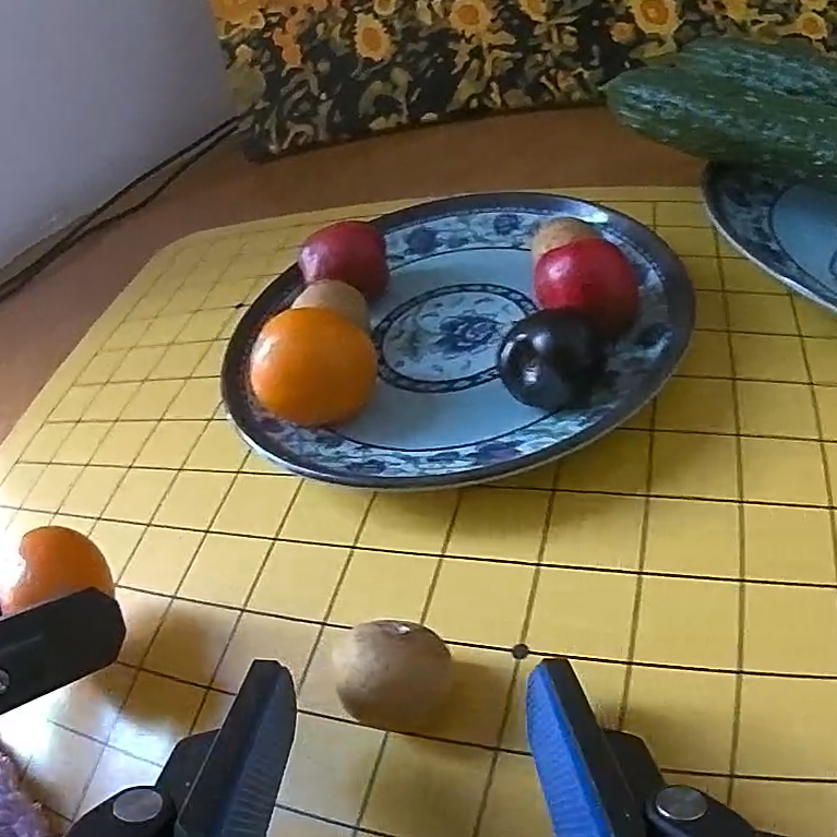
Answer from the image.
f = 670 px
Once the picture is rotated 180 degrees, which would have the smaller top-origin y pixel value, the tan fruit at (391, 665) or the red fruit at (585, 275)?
the tan fruit

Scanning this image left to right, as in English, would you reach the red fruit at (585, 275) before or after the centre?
after

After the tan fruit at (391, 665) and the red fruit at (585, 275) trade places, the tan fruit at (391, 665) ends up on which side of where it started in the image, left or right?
right

